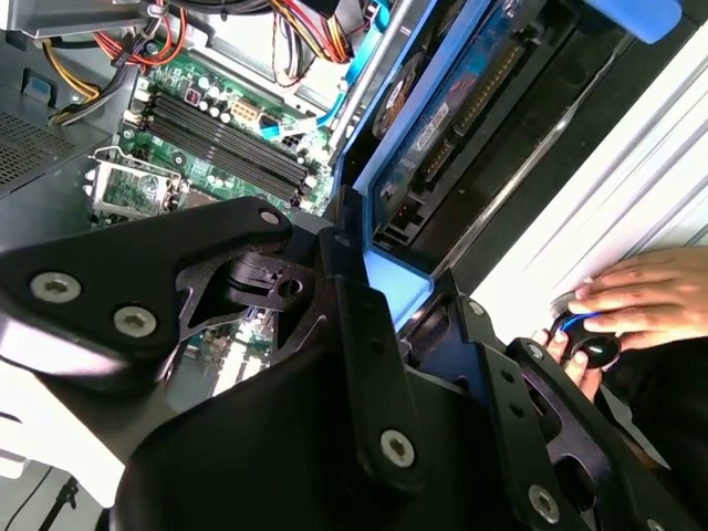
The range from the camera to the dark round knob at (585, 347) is 0.42 meters.
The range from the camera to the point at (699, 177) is 0.38 meters.
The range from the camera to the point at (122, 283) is 0.07 meters.
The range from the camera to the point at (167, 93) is 0.34 meters.
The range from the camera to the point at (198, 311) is 0.10 meters.
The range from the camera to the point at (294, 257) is 0.11 meters.
